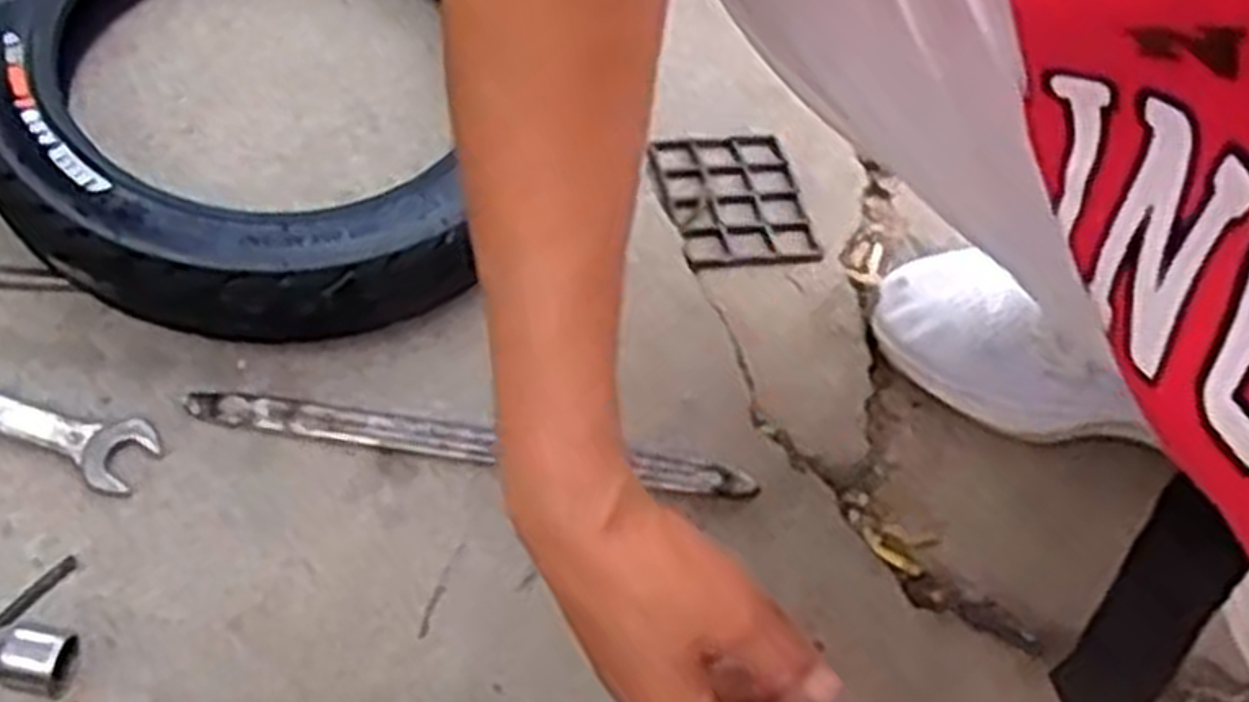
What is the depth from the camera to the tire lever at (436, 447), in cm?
65.6
